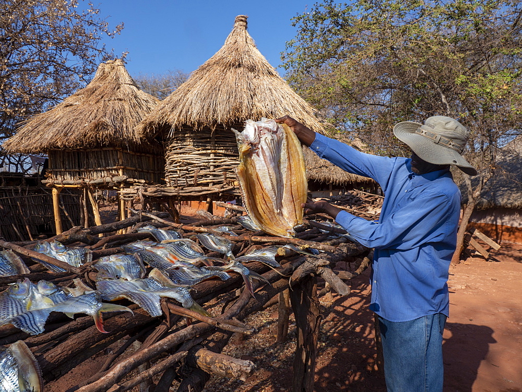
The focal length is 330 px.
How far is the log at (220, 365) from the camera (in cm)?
135.4
